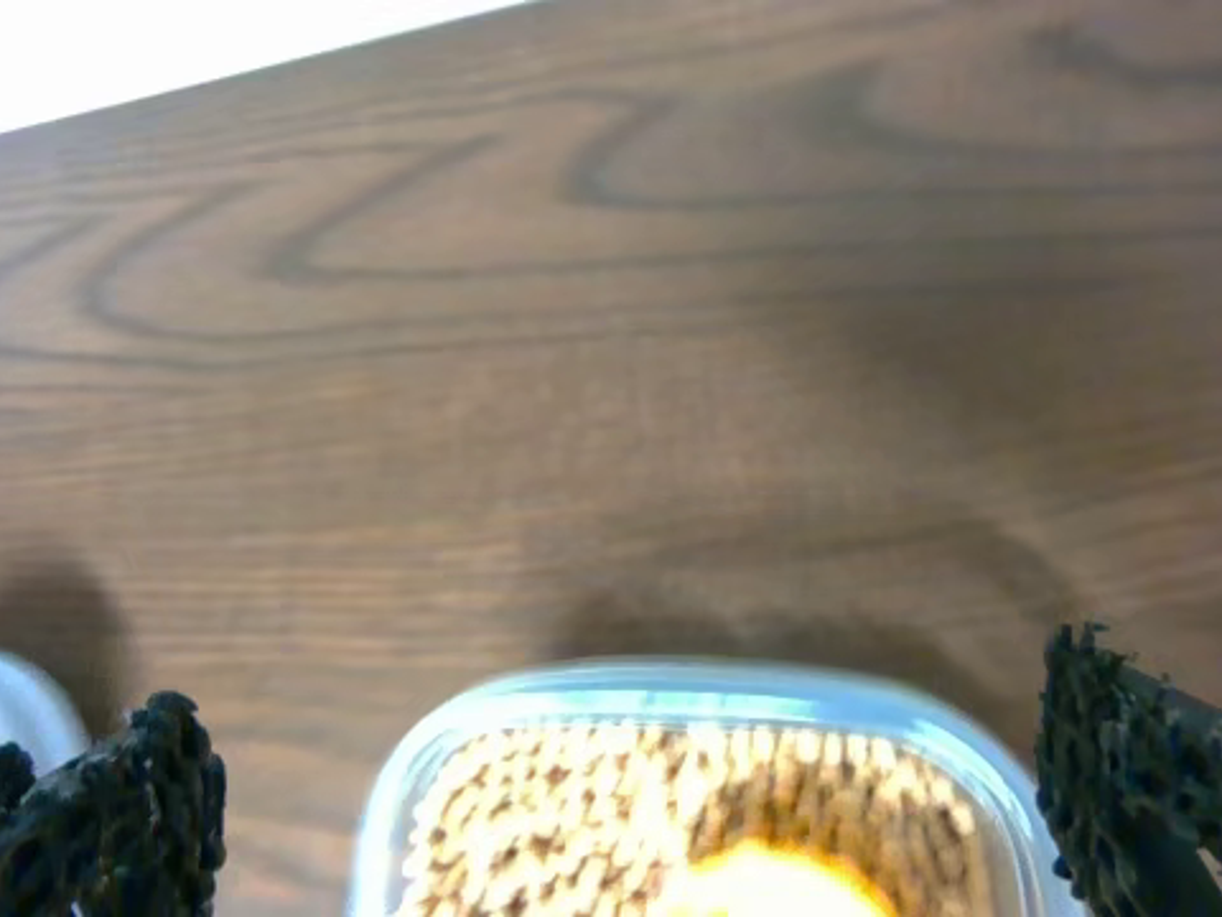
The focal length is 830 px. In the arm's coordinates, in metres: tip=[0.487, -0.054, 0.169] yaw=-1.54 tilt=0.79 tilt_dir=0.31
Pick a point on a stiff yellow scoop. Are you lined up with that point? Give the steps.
Stiff yellow scoop: at (762, 880)
Going straight down, the gripper lands at: (731, 746)
Gap right in the picture ≈ 0.006 m
Gap up in the picture ≈ -0.030 m
Picture right, in the arm's axes = (cos(yaw), sin(yaw)) = (cos(-1.54), sin(-1.54)) = (0.031, -1.000)
Picture up, in the arm's axes = (-sin(yaw), cos(yaw)) = (1.000, 0.031)
Move = gap right × picture right + gap up × picture up = 0.006 × (0.031, -1.000) + (-0.030) × (1.000, 0.031) = (-0.030, -0.007) m
Goal = tip + move = (0.487, -0.054) + (-0.030, -0.007) = (0.457, -0.061) m
Distance to move = √((-0.030)² + (-0.007)²) = 0.031 m
Lined up (within 0.02 m)? 0.031 ≥ 0.02, so no
